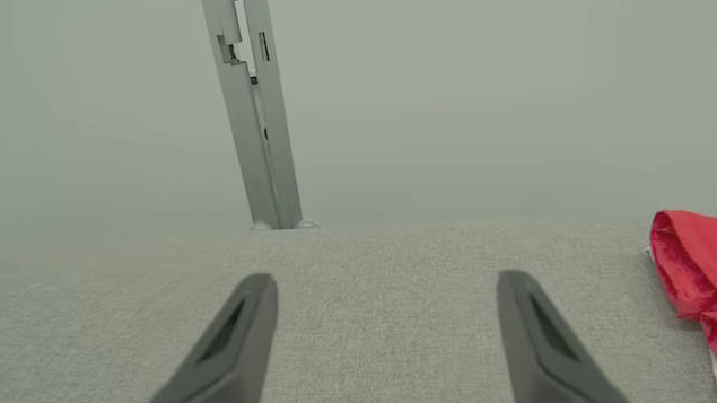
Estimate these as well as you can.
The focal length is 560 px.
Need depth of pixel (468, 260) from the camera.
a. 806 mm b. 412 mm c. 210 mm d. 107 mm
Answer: b
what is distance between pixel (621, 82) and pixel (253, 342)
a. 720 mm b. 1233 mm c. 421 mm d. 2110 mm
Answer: a
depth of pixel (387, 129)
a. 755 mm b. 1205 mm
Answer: a
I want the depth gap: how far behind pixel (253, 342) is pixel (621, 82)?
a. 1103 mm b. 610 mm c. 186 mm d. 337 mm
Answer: b
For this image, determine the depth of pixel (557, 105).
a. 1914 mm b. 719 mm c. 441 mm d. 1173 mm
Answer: b
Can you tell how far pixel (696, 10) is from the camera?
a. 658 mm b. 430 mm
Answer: a
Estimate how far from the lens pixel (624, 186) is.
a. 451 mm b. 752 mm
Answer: b
